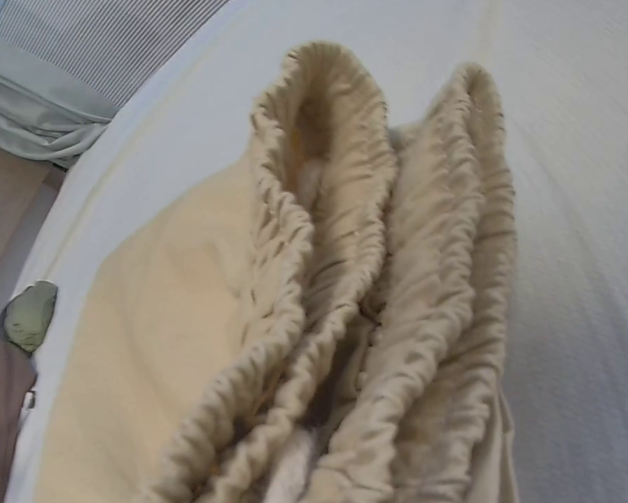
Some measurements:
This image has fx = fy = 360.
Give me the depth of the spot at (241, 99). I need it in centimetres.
30.9 cm.
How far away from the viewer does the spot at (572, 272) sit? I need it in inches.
3.5 in.
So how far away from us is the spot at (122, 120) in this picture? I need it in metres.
0.862 m.
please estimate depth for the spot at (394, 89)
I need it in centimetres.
17.7 cm.
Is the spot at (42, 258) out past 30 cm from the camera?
Yes.
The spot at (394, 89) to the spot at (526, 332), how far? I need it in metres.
0.133 m.
